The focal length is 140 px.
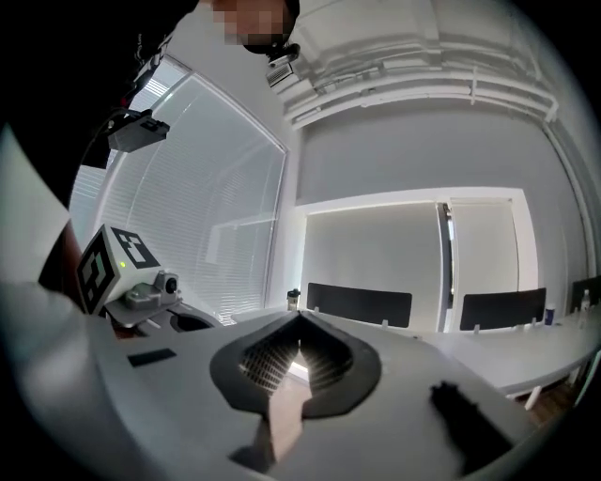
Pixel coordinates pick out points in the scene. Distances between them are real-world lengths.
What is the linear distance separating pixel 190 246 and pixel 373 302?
1.257 m

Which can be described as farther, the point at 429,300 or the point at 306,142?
the point at 306,142

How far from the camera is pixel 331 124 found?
1.648 metres

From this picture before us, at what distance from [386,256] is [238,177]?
138.4 centimetres

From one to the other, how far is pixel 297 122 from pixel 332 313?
219.0cm

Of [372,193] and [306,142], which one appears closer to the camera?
[372,193]

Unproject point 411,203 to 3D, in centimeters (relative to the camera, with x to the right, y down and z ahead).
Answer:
(97.9, -32.8, 106.4)

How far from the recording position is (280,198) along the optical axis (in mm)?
1367

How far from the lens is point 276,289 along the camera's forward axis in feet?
4.137

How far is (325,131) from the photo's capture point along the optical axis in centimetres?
166.3

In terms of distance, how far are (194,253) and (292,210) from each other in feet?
3.350

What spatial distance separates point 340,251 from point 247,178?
1058mm

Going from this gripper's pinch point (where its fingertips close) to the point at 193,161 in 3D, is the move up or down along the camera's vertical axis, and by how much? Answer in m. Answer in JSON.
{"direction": "up", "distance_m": 0.571}

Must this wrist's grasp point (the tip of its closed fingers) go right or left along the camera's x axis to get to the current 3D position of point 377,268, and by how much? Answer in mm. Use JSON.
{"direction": "right", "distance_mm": 646}

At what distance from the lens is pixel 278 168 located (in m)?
1.394

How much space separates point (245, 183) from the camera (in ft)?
3.502

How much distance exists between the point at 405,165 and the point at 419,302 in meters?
1.167

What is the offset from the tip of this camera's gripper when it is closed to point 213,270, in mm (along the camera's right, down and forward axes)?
(-582, 147, 733)

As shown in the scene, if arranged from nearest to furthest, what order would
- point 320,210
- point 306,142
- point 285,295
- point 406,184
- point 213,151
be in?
point 213,151 → point 406,184 → point 285,295 → point 320,210 → point 306,142

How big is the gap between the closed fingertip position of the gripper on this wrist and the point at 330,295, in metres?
1.079

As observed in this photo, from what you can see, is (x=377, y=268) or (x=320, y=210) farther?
(x=320, y=210)

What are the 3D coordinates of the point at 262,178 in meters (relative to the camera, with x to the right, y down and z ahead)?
(-0.367, -0.569, 1.213)

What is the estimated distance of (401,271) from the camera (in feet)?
3.298

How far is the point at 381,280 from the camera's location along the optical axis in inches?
42.27

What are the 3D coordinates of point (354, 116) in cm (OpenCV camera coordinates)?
(69.4, -164.4, 147.5)

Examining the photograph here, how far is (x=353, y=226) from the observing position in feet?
4.324

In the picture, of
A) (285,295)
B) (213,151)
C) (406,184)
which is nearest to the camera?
(213,151)
